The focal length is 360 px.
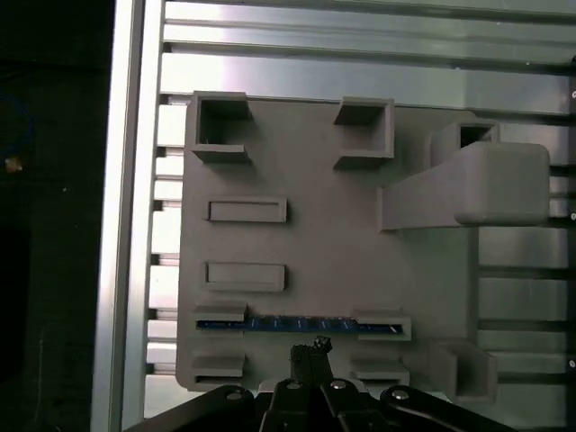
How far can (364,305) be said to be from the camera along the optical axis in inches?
10.11

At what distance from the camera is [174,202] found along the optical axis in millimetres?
263

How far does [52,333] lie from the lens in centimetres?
104.3

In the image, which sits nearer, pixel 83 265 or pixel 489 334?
pixel 489 334

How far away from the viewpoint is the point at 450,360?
22.1 centimetres

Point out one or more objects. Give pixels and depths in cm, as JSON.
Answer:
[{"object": "grey fixture", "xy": [360, 243], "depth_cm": 25.8}]

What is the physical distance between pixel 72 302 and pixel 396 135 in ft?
3.631

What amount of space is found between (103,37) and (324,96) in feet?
3.660

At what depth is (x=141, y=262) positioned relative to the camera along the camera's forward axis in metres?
0.260

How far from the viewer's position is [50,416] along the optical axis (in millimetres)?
1033

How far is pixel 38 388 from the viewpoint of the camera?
103.5cm

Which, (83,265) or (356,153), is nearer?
(356,153)

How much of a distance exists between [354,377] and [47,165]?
1.165m

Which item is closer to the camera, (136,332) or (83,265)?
(136,332)

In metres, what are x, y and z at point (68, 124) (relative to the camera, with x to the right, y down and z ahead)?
(-0.663, -0.293, 1.074)

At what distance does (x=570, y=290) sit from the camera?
0.267 metres

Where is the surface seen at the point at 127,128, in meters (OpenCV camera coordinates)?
(-0.119, -0.069, 0.265)

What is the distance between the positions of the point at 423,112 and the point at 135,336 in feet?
0.880
